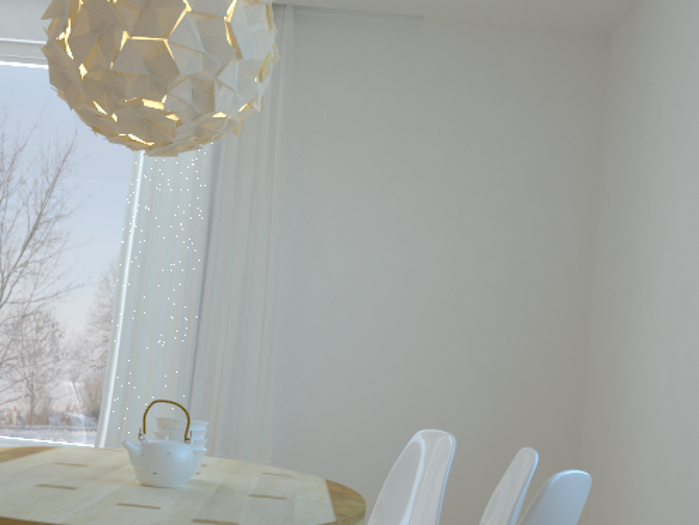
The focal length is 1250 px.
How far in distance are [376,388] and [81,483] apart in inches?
110

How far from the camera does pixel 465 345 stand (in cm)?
563

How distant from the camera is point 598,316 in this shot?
5516mm

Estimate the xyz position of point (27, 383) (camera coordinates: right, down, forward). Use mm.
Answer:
(-1474, 552, 5624)

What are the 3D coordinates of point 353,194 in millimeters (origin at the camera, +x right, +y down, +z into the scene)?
(14, -310, 5676)

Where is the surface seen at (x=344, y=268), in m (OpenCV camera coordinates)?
(-0.02, 0.03, 5.64)

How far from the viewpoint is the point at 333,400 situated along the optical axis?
18.3ft

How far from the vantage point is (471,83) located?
5.74 meters

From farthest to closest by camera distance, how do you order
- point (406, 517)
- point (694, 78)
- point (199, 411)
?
1. point (199, 411)
2. point (694, 78)
3. point (406, 517)

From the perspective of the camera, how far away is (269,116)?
18.5ft

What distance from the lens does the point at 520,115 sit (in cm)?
574

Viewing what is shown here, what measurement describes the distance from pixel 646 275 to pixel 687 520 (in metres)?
1.07

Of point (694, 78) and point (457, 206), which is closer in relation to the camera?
point (694, 78)

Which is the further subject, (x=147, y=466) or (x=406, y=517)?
(x=406, y=517)

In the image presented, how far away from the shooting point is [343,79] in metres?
5.72

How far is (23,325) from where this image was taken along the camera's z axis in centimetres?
565

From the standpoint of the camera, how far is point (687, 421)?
415 centimetres

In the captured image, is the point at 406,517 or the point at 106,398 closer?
the point at 406,517

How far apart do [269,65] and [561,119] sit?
2.72m

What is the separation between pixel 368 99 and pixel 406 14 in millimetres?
430

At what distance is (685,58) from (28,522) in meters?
3.19

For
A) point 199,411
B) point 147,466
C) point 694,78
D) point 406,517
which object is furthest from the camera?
point 199,411

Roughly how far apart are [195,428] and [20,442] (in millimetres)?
2546
